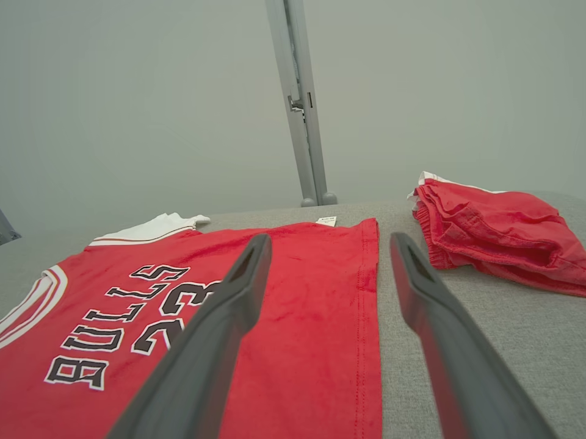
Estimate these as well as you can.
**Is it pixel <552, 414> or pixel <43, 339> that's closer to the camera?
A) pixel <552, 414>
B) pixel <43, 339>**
A

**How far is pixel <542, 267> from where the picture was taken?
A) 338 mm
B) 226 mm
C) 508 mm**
B

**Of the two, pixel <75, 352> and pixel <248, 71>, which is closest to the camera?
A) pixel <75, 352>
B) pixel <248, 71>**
A

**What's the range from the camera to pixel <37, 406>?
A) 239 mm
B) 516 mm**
A

